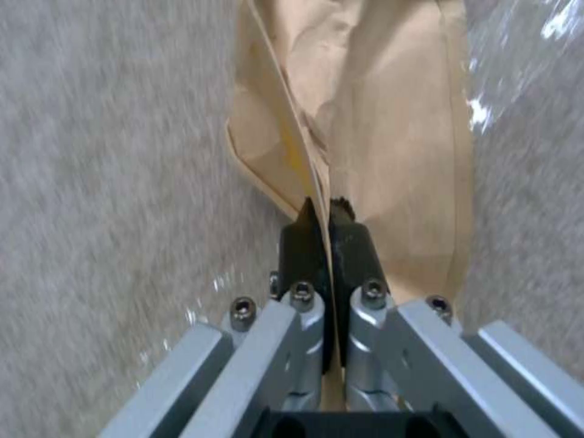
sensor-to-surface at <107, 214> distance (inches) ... 6.8
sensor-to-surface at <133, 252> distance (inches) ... 6.6
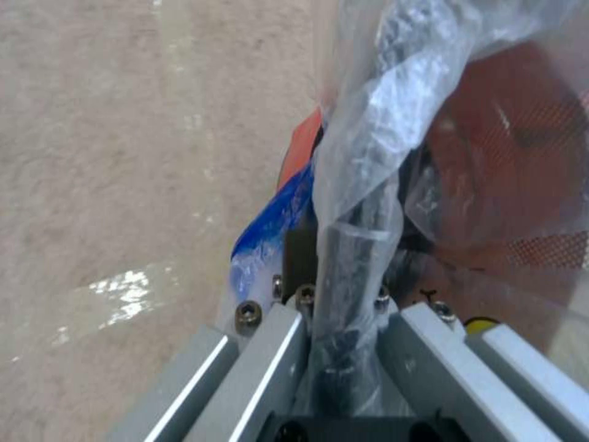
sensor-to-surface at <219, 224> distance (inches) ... 15.5
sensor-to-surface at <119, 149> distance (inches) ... 14.3
